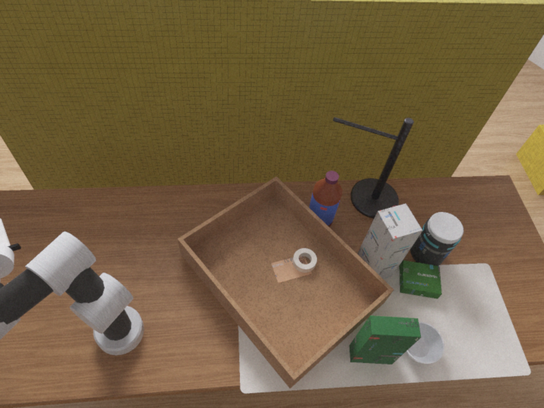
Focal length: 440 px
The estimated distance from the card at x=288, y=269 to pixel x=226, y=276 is fifteen centimetres.
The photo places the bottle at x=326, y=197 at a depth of one hundred four centimetres.
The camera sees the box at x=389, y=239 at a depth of ninety centimetres.
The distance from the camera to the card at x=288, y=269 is one hundred seven centimetres.
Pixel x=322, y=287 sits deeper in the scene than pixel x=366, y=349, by seventeen centimetres.
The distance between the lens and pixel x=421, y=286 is one hundred four centimetres.
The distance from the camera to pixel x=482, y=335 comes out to one hundred one centimetres.
